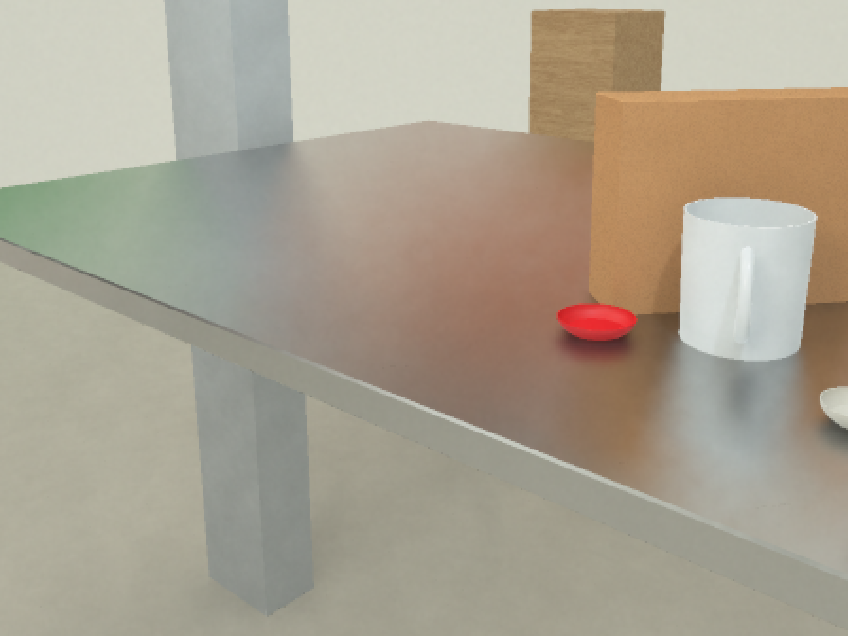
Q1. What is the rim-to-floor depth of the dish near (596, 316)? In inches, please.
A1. 0.4 in.

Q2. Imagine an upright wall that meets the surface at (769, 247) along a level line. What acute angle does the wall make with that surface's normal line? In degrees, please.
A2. 89 deg.

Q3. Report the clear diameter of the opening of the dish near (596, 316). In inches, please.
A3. 2.4 in.

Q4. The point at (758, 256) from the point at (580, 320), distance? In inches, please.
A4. 6.4 in.

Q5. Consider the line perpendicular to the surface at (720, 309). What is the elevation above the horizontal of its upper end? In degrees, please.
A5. 2 deg.

